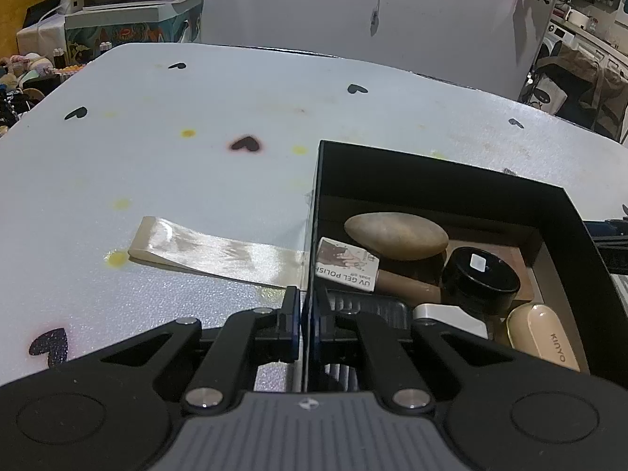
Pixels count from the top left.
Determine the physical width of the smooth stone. 30 millimetres
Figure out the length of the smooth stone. 68 millimetres
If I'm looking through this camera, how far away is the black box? 240 millimetres
